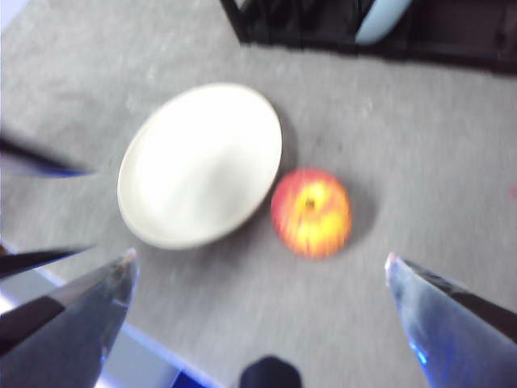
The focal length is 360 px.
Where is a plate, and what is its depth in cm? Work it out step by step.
Location: (199, 165)
Endpoints: (144, 240), (255, 91)
Size in pixels = √((255 − 144)² + (240 − 91)²) = 186 px
Actual size ≈ 20.8 cm
Depth = focal length × actual size ÷ size in pixels = 360 × 20.8 ÷ 186 = 40.3 cm
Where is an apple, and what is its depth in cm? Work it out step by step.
Location: (311, 212)
Endpoints: (303, 168), (318, 257)
Size in pixels = √((318 − 303)² + (257 − 168)²) = 90 px
Actual size ≈ 7.8 cm
Depth = focal length × actual size ÷ size in pixels = 360 × 7.8 ÷ 90 = 31.2 cm
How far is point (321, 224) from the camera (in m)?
0.290
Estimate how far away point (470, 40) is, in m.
0.383
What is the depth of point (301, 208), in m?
0.300
